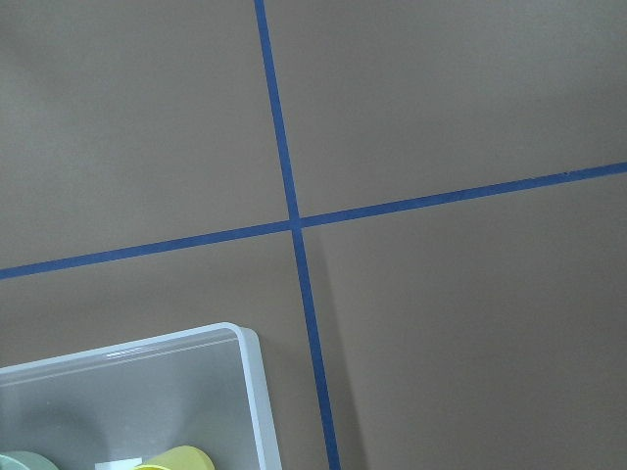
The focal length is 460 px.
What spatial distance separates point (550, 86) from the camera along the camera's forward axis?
0.450 meters

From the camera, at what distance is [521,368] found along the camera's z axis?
16.32 inches

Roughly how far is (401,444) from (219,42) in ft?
1.424

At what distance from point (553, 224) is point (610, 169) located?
0.079 metres

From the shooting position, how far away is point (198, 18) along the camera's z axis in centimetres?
48.2

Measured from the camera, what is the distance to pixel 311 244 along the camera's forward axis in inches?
17.39

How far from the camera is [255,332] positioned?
0.426 m

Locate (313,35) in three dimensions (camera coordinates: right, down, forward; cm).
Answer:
(0.0, -20.9, 47.2)

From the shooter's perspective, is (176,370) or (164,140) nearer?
(176,370)

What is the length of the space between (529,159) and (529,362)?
0.192 m

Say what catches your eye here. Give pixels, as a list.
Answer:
- cup [178,458]
- bowl [17,460]

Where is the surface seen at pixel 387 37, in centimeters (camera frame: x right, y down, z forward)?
(7.5, -20.5, 46.7)

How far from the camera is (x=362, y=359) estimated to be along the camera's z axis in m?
0.424

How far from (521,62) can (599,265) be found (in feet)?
0.697

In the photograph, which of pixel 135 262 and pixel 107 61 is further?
pixel 107 61

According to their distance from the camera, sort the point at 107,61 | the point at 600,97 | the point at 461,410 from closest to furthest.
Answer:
the point at 461,410 < the point at 600,97 < the point at 107,61

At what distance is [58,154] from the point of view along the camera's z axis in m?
0.470

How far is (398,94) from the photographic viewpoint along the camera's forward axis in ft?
1.501
